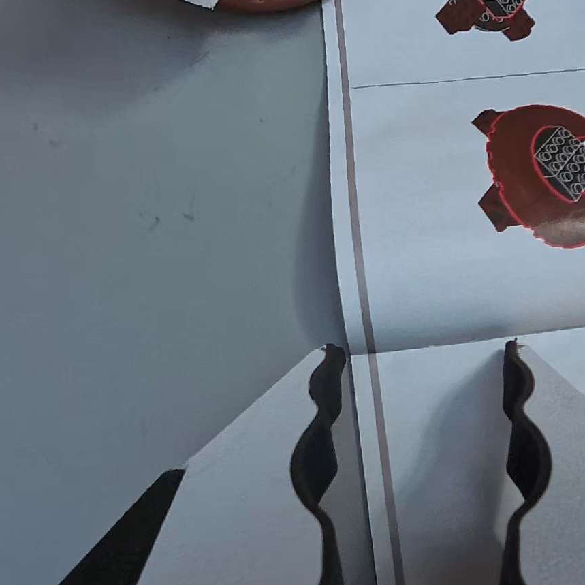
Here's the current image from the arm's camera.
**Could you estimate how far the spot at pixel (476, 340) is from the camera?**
0.149 m.

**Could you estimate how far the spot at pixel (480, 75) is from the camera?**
0.190 m.

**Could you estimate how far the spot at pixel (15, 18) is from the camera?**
0.239 m.

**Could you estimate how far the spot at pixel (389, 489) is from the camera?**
0.136 m.

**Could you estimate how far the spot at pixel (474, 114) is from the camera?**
0.175 m.

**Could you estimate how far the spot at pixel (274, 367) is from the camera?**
0.159 m.

